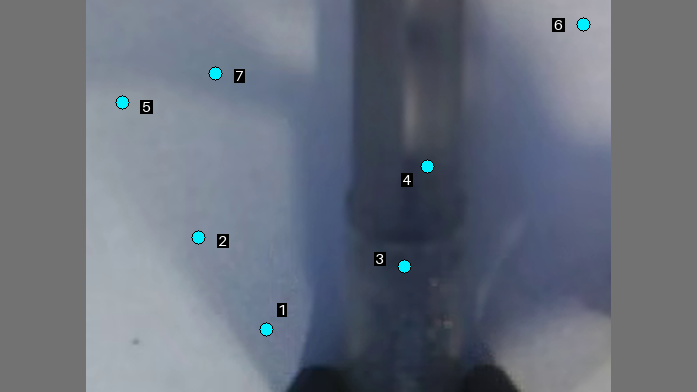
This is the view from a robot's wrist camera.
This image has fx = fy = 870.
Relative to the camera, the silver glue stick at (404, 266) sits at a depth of 0.100 m.
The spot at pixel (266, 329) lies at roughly 0.113 m from the camera.
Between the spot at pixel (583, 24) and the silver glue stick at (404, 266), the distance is 0.034 m.
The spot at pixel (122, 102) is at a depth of 0.100 m.
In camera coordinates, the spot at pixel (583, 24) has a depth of 0.097 m.
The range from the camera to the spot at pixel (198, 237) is 0.107 m.
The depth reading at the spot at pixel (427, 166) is 0.097 m.
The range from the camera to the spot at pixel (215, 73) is 0.099 m.
